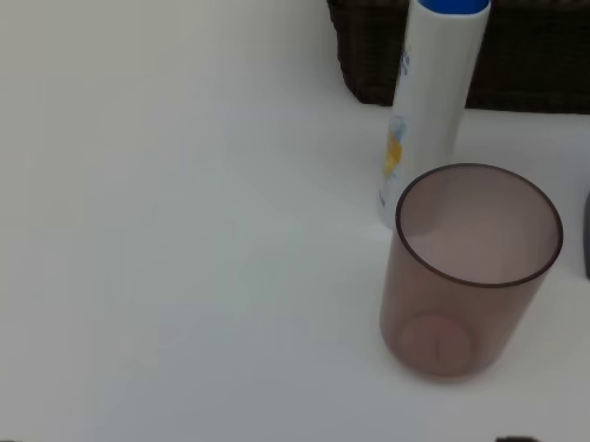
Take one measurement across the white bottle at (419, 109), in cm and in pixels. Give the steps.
Real size ≈ 3.4 cm
Opposite edges: (393, 105), (462, 117)
Apparent size = √((462 − 393)² + (117 − 105)²) = 70 px
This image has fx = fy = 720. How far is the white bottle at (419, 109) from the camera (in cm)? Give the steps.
Distance from the camera = focal length × real size / apparent size = 720 × 3.4 / 70 = 35.0 cm
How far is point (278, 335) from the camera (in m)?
0.381
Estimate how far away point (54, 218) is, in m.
0.436
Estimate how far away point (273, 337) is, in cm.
38.1
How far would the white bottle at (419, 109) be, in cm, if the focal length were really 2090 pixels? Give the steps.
Distance from the camera = focal length × real size / apparent size = 2090 × 3.4 / 70 = 101.5 cm
